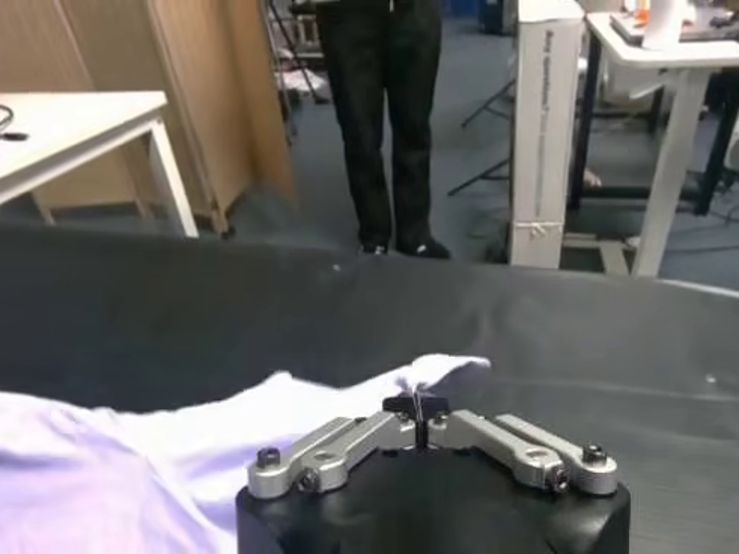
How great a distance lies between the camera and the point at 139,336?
0.39 m

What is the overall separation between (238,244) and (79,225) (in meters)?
2.17

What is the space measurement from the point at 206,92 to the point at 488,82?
102.69 inches

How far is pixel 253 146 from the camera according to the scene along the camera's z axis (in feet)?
7.70

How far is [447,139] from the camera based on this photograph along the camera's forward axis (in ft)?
9.66

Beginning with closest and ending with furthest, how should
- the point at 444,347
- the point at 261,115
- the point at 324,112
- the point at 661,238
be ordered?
the point at 444,347
the point at 661,238
the point at 261,115
the point at 324,112

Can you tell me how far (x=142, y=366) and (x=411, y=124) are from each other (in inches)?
51.58

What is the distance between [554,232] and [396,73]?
0.69 meters

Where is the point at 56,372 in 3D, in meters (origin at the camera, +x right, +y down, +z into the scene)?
(-0.226, 0.069, 0.365)

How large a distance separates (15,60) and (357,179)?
5.001 ft

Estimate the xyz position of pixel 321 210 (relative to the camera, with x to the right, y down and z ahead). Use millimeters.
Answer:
(-216, -303, 2278)

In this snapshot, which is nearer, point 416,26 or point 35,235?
point 35,235

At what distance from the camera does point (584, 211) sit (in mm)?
2055

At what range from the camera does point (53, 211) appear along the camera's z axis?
7.794 ft

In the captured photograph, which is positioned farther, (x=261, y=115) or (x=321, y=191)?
(x=321, y=191)

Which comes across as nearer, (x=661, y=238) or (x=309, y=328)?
(x=309, y=328)

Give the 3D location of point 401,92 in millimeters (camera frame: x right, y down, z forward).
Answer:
(95, -546, 1475)

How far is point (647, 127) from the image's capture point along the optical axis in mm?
2777

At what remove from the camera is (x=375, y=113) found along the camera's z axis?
1.51 metres

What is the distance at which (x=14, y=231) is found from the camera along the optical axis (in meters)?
0.57

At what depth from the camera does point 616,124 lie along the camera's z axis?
284.7 cm

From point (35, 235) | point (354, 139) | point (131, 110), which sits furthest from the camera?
point (354, 139)

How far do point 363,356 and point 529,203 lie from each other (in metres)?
0.85
